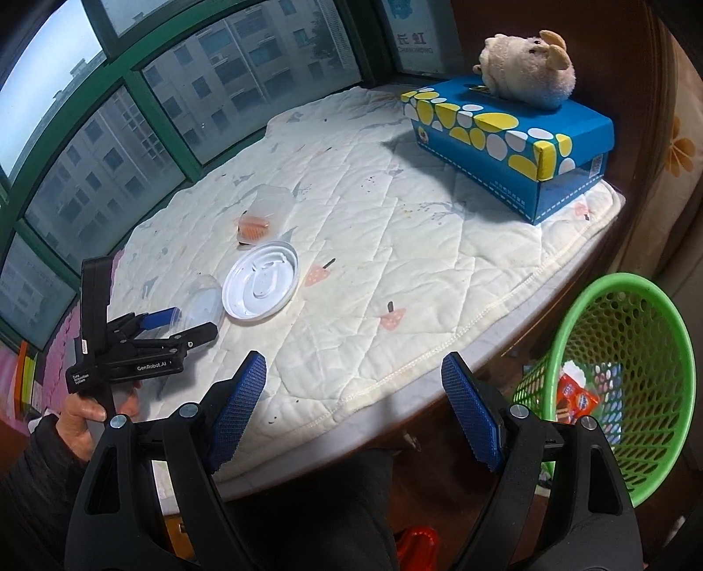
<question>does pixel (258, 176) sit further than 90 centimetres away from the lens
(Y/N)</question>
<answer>N</answer>
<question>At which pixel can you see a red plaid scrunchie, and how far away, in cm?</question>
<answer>I'd need a view that shows the red plaid scrunchie, and this one doesn't.</answer>
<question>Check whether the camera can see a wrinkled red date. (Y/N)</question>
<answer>N</answer>
